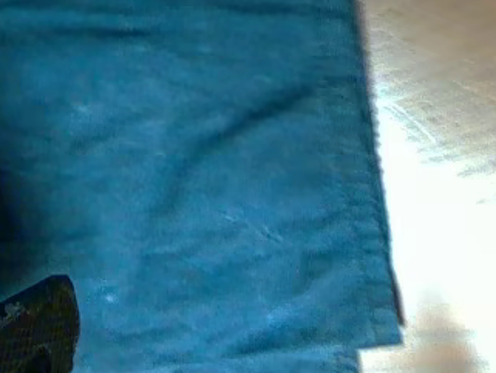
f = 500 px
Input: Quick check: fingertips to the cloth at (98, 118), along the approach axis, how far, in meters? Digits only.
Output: 0.119
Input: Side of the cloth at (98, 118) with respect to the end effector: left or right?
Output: left
